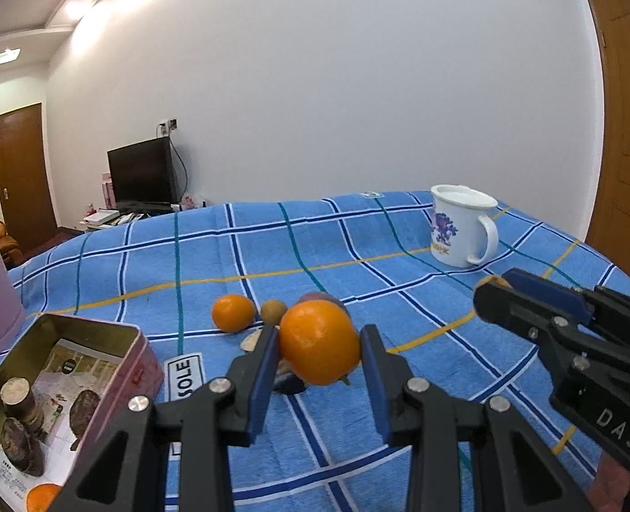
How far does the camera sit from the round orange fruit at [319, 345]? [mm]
Approximately 107 mm
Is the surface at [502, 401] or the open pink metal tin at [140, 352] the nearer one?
The surface at [502, 401]
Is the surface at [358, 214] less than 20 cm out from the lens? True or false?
False
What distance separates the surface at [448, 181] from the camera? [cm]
Approximately 115.4 cm
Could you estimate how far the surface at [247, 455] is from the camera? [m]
Approximately 0.134 m
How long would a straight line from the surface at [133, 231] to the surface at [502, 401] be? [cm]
Approximately 42.6 cm
